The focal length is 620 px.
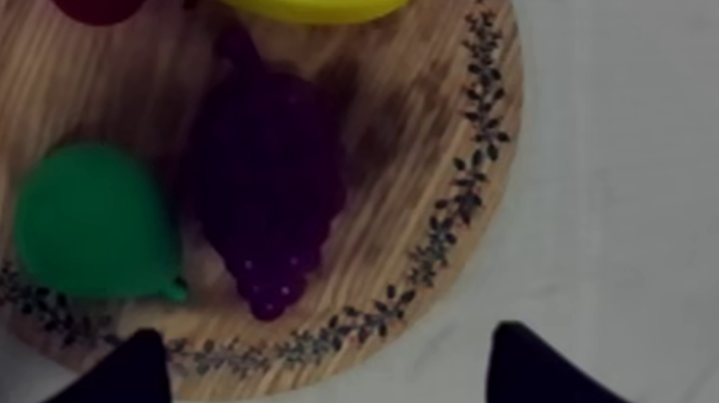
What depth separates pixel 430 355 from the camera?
334 mm

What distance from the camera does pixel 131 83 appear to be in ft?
0.859

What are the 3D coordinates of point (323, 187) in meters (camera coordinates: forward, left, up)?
(0.251, 0.014, 0.005)

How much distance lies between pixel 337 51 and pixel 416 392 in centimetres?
18.8

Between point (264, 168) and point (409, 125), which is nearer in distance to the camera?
point (264, 168)

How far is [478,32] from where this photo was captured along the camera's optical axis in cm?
30.2

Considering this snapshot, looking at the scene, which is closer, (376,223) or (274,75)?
(274,75)

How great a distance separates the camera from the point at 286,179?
0.245 m

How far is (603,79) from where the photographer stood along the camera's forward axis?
336 millimetres

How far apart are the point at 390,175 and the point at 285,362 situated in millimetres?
106

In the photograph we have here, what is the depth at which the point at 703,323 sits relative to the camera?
40.1 centimetres

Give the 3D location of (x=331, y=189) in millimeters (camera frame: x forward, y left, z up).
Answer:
(254, 11, 5)

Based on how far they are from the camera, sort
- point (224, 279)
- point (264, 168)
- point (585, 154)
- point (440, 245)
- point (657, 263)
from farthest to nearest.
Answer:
point (657, 263) → point (585, 154) → point (440, 245) → point (224, 279) → point (264, 168)

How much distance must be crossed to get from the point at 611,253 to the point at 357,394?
176 mm

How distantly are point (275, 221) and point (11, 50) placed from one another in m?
0.143

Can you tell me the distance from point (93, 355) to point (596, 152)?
0.293 metres

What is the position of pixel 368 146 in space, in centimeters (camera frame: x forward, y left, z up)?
(30.1, -0.4, 2.7)

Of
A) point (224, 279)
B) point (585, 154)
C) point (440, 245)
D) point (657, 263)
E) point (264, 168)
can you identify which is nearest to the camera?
point (264, 168)

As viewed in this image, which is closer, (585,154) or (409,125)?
(409,125)

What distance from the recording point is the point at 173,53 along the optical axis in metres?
0.266

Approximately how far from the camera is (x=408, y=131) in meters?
0.305

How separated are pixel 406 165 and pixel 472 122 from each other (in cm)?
4.0

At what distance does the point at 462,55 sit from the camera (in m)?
0.302
